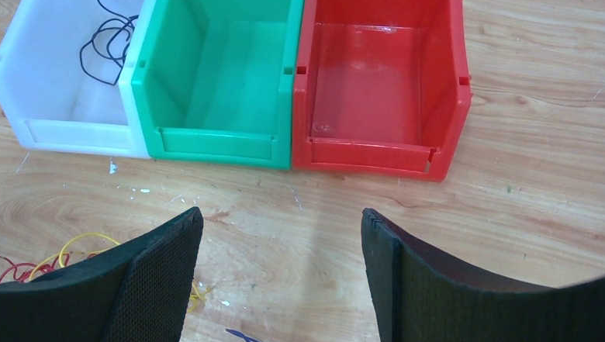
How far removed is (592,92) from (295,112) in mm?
280

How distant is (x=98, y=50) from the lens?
1.142 ft

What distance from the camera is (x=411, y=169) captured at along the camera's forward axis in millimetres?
260

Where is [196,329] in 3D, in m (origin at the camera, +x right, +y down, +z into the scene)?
(-0.084, 0.126, 0.261)

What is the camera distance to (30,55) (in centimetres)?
27.8

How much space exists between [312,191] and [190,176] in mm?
112

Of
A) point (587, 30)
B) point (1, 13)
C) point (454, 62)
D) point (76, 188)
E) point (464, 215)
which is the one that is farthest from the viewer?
point (1, 13)

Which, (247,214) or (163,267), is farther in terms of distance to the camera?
(247,214)

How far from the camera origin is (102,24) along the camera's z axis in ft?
1.14

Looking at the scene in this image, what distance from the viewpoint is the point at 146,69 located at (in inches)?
9.73

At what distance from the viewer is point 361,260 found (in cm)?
27.1

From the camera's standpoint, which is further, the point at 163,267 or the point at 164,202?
the point at 164,202

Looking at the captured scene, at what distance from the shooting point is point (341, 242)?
0.907 feet

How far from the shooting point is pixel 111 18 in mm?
348

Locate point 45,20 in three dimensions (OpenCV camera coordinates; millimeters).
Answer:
(-229, -134, 290)

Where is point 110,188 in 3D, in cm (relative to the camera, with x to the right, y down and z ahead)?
(-17.8, 1.7, 30.3)

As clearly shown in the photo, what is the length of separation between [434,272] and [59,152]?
1.191 ft

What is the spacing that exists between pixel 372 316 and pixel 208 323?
0.13m

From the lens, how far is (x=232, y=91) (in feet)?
1.07

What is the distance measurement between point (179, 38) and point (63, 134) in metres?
0.13

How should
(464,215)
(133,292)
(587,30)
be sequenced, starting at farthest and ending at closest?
(587,30), (464,215), (133,292)

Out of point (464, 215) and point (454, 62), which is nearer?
point (454, 62)

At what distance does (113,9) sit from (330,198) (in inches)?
11.60
